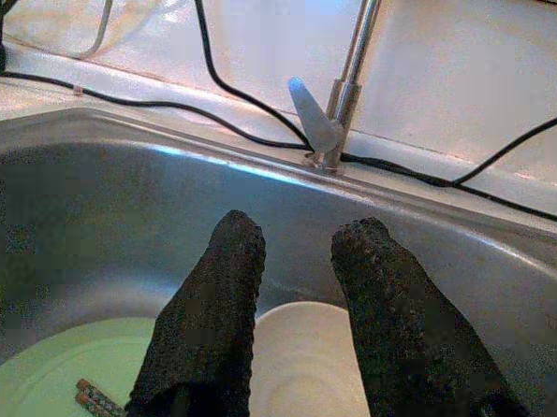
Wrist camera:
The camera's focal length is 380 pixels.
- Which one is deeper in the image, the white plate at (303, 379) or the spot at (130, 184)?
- The spot at (130, 184).
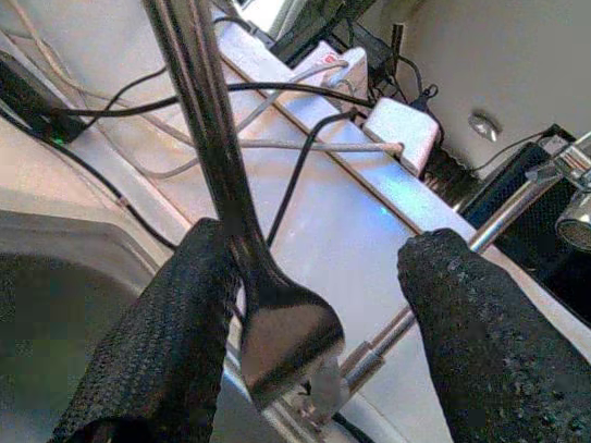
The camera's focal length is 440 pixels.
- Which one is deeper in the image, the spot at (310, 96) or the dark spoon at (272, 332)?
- The spot at (310, 96).
